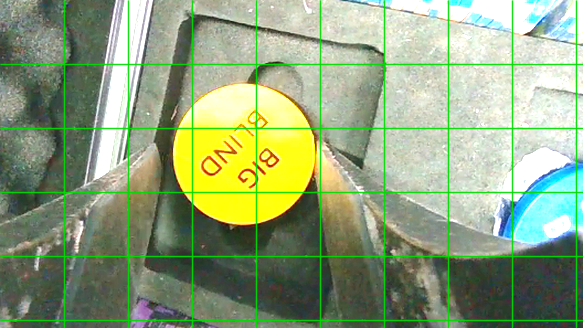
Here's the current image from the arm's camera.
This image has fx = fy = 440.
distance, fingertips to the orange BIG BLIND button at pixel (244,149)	1 cm
